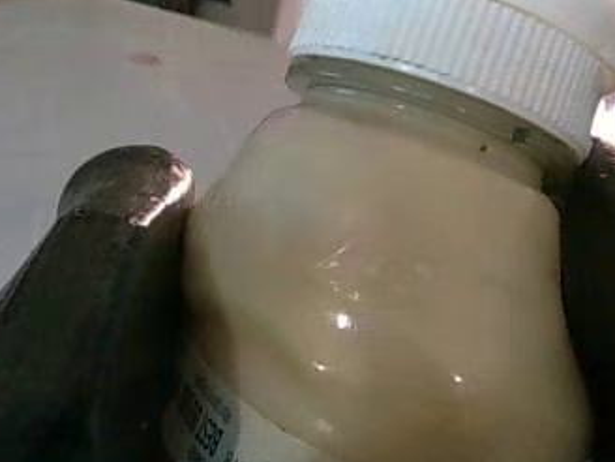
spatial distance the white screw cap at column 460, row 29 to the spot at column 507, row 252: 0.021 metres
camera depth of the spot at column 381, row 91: 0.073 metres
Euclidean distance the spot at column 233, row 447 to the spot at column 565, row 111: 0.044 metres
